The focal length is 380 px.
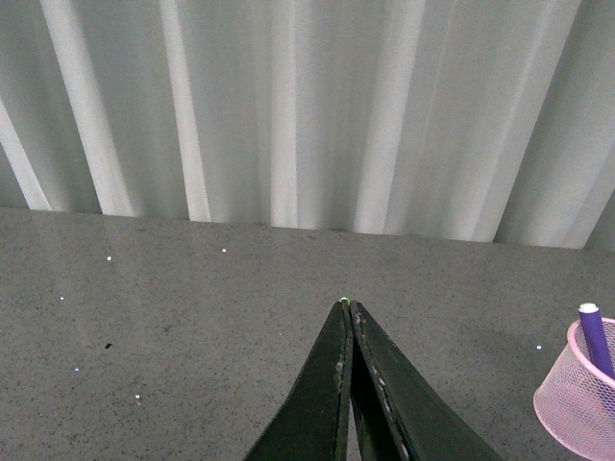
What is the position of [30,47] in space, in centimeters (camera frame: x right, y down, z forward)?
(-41.6, -28.3, 57.0)

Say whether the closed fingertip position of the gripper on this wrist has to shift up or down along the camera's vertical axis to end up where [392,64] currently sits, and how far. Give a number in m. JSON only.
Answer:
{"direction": "up", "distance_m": 0.249}

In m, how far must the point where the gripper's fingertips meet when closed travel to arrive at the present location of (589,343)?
0.348

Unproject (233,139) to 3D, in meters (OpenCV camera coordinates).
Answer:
(-0.120, -0.156, 0.620)

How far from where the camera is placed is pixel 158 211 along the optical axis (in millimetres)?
712

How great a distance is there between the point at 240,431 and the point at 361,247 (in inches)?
13.98

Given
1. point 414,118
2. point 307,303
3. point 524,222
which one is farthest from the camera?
point 524,222

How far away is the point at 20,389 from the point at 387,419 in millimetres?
453

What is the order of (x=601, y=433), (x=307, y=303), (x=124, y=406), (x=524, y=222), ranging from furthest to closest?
(x=524, y=222), (x=307, y=303), (x=124, y=406), (x=601, y=433)

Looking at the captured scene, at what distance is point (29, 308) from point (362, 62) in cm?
54.9

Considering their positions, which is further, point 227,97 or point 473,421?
point 227,97

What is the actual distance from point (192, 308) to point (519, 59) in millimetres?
532

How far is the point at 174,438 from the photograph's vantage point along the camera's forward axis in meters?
0.343

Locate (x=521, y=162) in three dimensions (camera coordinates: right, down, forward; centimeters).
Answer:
(33.0, -11.3, 58.7)

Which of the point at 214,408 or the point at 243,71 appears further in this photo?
the point at 243,71

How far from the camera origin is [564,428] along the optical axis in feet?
1.140

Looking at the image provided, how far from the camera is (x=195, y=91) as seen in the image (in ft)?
1.780

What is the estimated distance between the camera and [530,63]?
0.489 metres

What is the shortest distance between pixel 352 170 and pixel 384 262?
0.529ft

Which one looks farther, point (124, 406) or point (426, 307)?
point (426, 307)

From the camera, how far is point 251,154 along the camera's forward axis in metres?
0.637

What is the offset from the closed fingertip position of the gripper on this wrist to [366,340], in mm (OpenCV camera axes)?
(4, 1, -21)

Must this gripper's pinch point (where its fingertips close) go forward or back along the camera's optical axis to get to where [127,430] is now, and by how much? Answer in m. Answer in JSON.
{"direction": "forward", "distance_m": 0.246}

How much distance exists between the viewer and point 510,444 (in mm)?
350

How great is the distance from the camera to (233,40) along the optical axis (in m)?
0.539

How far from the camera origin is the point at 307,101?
54.5cm

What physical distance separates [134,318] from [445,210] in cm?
51.5
